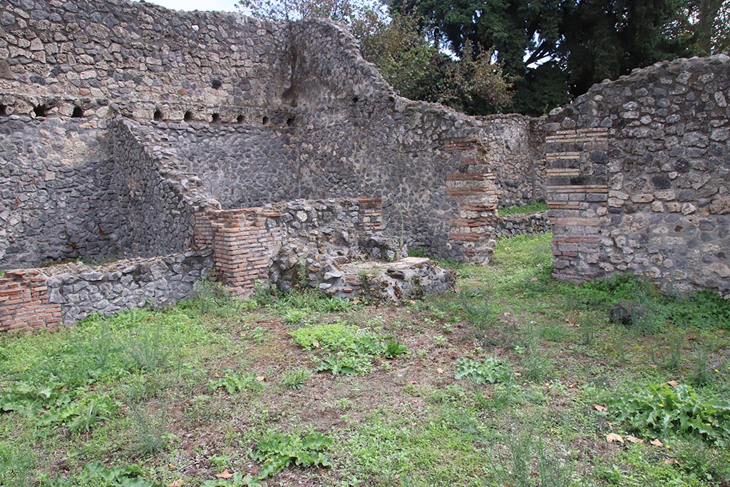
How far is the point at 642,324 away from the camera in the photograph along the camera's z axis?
231 inches

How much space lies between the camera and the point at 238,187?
1219 centimetres

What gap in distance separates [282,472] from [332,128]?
9.33m

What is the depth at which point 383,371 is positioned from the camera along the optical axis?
5047 millimetres

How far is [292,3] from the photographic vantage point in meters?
19.3

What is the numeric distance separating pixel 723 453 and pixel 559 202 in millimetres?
4688

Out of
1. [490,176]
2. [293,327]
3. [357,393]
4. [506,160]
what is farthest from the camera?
[506,160]

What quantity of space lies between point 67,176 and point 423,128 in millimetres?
6486

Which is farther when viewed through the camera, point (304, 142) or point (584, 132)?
point (304, 142)

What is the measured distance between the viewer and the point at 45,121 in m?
9.70

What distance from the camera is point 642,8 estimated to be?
21078 mm

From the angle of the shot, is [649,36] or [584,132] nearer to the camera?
[584,132]

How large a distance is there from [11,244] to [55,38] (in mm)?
3739

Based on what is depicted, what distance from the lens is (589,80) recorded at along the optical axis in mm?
23016

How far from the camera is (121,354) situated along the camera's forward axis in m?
5.27

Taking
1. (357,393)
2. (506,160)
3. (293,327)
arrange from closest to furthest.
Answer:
(357,393)
(293,327)
(506,160)

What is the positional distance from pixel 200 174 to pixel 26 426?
26.2ft

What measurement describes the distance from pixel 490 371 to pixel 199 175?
844 centimetres

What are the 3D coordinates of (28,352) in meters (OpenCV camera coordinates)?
(-3.38, 1.09, 5.56)

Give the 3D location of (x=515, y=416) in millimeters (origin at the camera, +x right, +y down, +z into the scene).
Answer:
(1099, 1258, 4047)

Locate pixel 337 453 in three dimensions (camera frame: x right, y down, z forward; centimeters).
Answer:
(-18, 139, 367)

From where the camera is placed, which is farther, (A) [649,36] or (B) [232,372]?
(A) [649,36]

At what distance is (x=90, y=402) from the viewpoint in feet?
14.3
